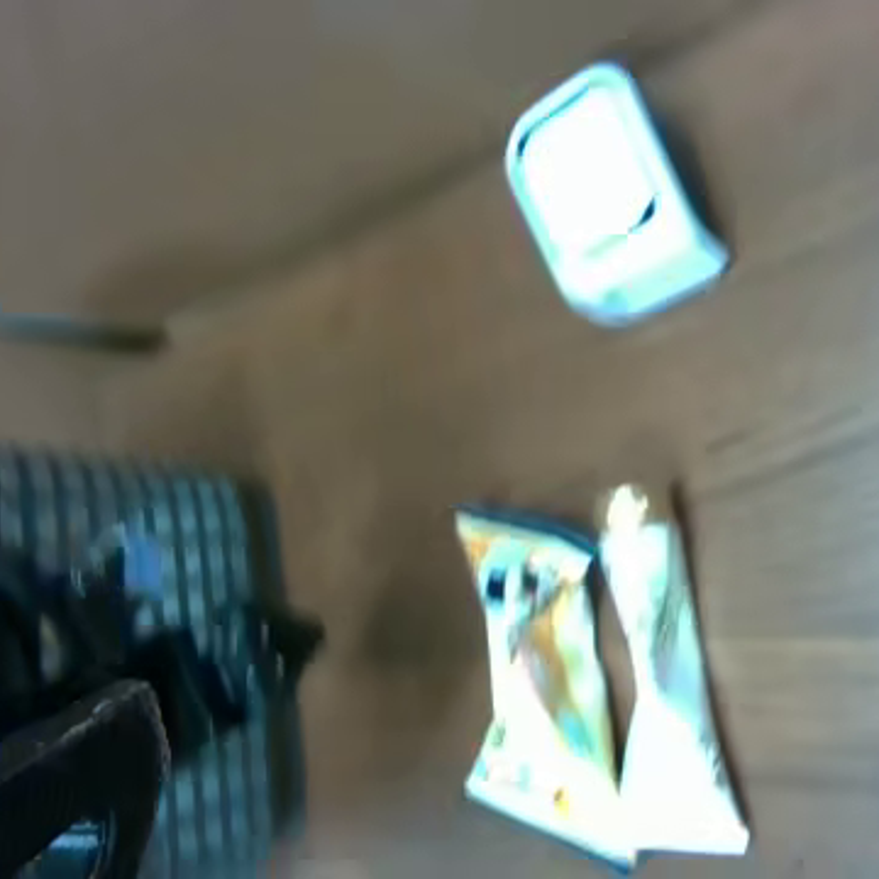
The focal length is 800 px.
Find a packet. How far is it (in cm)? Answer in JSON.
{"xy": [540, 780], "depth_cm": 50.0}
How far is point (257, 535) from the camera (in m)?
0.735
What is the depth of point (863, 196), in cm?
43.2
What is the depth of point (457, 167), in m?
0.626
